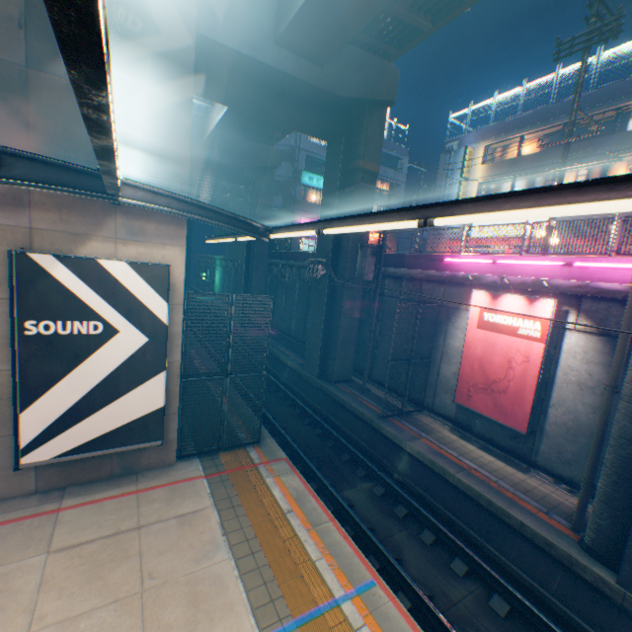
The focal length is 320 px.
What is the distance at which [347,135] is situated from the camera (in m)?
15.5

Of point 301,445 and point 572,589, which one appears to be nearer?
point 572,589

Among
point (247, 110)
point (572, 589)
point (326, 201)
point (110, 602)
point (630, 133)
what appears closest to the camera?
point (110, 602)

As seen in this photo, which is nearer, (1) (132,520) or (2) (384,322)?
(1) (132,520)

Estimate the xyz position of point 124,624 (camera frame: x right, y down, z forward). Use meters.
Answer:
(-2.99, 4.83, 4.95)

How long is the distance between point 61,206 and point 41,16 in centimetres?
349

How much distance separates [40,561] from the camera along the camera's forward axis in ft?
19.0

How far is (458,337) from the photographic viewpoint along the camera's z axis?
12.9 metres

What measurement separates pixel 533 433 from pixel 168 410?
11.5 metres

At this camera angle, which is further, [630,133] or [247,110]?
[630,133]

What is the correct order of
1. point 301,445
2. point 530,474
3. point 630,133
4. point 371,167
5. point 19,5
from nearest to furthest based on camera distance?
point 19,5 → point 530,474 → point 301,445 → point 371,167 → point 630,133

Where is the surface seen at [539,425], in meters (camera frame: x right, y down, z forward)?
(7.32, 3.57, 10.34)

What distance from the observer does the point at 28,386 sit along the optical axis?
6.25m

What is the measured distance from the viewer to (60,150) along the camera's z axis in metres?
6.52

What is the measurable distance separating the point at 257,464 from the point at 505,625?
6.68m

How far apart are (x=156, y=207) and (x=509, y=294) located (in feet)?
35.0

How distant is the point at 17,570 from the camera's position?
558 centimetres

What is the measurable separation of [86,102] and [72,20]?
93 centimetres

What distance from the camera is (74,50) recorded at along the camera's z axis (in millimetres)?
1574

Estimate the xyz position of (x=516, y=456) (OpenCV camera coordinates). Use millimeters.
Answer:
(6946, 4864, 10922)

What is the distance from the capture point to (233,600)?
5461mm

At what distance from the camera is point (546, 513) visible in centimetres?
854

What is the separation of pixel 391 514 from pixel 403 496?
0.75 meters
